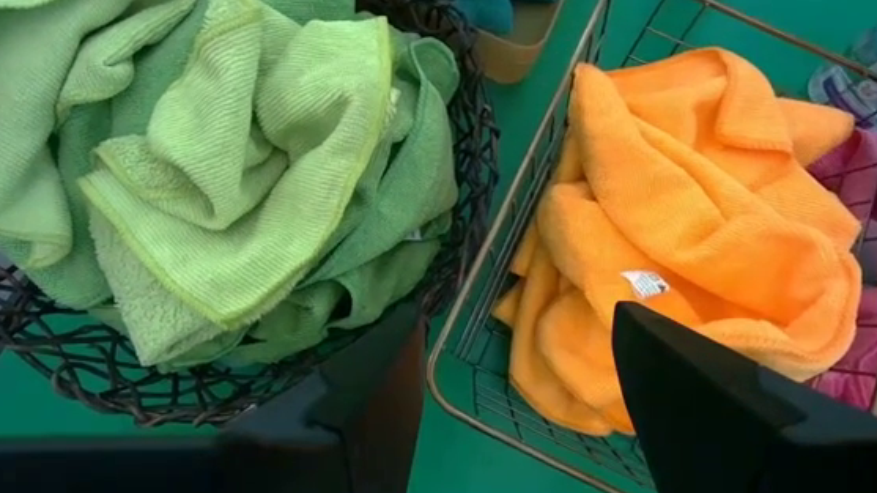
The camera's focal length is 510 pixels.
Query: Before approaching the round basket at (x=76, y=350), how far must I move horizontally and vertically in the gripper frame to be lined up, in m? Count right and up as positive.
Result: -0.236, -0.103
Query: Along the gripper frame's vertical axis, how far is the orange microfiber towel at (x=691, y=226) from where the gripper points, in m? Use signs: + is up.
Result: -0.035
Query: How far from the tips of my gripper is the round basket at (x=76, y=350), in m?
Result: 0.302
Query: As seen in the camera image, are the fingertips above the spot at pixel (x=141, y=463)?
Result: yes
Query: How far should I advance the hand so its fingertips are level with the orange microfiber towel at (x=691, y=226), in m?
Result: 0.181
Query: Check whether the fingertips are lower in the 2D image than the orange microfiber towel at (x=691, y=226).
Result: yes
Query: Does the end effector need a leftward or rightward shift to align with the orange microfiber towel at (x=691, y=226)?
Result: right
